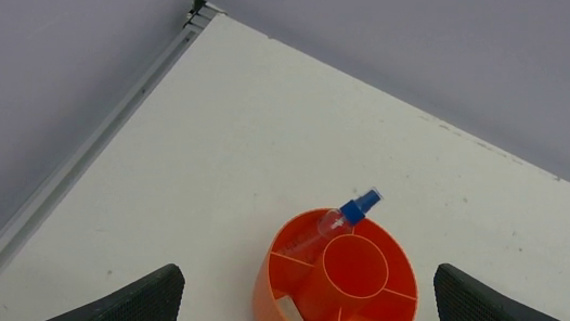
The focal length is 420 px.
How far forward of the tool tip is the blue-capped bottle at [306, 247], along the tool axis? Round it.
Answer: Looking down the gripper's axis, the fingertips are behind the blue-capped bottle at [306, 247] by 18 centimetres.
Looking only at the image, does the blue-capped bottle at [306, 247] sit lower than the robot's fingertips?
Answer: No.
